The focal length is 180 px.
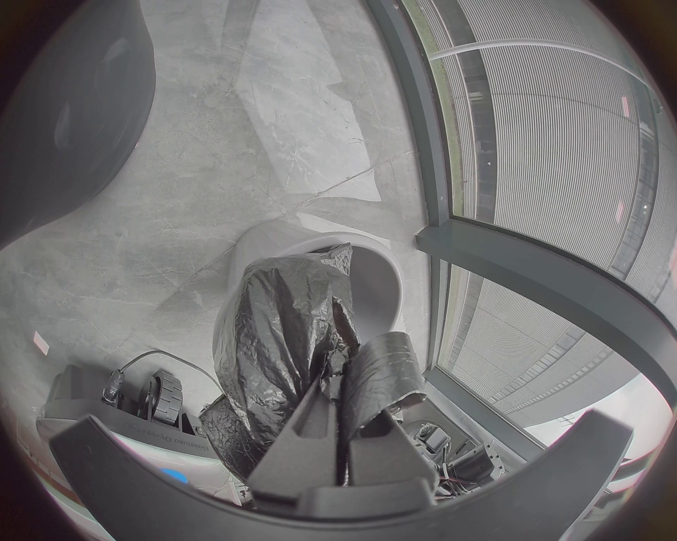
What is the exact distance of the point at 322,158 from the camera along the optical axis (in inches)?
13.10

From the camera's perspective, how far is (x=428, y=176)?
1.584 ft

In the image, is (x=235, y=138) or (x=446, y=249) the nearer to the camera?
(x=235, y=138)

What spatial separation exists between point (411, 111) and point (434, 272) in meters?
0.599

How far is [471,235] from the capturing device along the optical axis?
484 mm

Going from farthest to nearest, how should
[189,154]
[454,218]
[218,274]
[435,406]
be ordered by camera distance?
[435,406] → [454,218] → [218,274] → [189,154]

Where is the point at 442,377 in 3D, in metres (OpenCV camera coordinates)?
(0.956, 0.973, 1.406)

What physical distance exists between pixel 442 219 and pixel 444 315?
64.1cm

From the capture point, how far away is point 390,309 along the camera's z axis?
0.818 ft

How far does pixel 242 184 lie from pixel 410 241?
20.25 inches

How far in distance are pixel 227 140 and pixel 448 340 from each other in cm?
148.6

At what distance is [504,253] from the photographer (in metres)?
0.392

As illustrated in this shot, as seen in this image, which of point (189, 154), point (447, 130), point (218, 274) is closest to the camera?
point (189, 154)

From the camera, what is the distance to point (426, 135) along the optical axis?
0.397 metres

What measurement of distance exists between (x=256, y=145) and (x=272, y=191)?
0.291 feet

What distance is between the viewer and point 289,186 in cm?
32.4

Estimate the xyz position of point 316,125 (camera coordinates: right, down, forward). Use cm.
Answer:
(-4.5, -28.6, 29.6)

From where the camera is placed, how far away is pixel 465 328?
917 millimetres

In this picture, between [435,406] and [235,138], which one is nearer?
[235,138]

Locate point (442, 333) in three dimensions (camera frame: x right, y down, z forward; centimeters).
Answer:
(69.2, 41.1, 108.8)

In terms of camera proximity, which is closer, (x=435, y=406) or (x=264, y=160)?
(x=264, y=160)

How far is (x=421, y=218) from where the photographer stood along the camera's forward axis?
0.572m

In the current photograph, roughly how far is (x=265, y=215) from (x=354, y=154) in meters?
0.235
